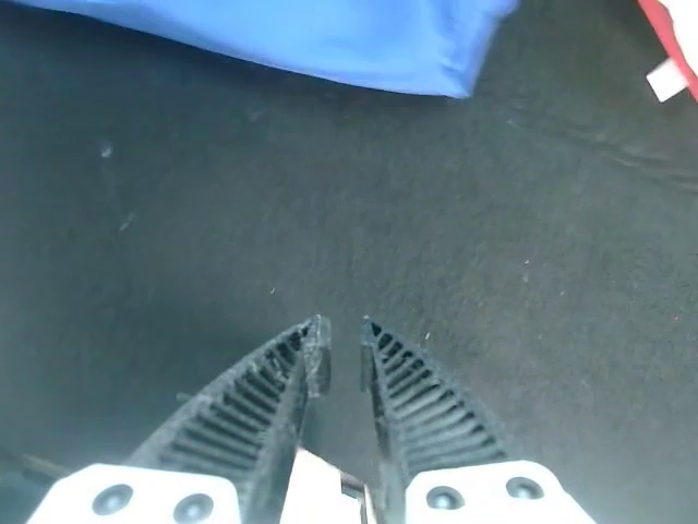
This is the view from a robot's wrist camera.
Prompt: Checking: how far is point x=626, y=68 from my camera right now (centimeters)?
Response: 24.7 centimeters

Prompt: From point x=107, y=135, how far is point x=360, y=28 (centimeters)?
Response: 13.0 centimeters

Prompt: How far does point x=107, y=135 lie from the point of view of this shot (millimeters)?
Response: 234 millimeters

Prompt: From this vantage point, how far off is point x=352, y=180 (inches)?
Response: 9.5 inches

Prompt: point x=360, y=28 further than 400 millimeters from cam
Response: no

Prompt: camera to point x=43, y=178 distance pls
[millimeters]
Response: 233 millimeters

